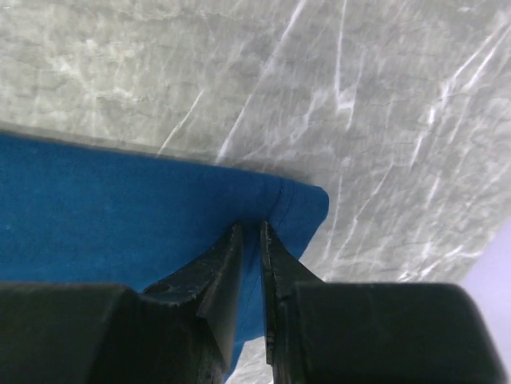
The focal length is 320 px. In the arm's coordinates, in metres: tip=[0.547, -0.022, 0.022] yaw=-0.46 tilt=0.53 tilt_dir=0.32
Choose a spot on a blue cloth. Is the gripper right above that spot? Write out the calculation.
Blue cloth: at (89, 215)
Spot straight below the gripper: (249, 228)
Offset right in the picture ≈ -0.064 m
Offset up in the picture ≈ 0.023 m
Picture right, in the arm's axes = (cos(yaw), sin(yaw)) = (cos(-0.46), sin(-0.46)) = (0.896, -0.444)
Picture up, in the arm's axes = (-sin(yaw), cos(yaw)) = (0.444, 0.896)
Move = offset right × picture right + offset up × picture up = -0.064 × (0.896, -0.444) + 0.023 × (0.444, 0.896) = (-0.047, 0.049) m
New position = tip + move = (0.547, -0.022) + (-0.047, 0.049) = (0.500, 0.027) m
Length of the move = √((-0.047)² + 0.049²) = 0.068 m
Lined up (within 0.02 m)? 0.068 ≥ 0.02, so no
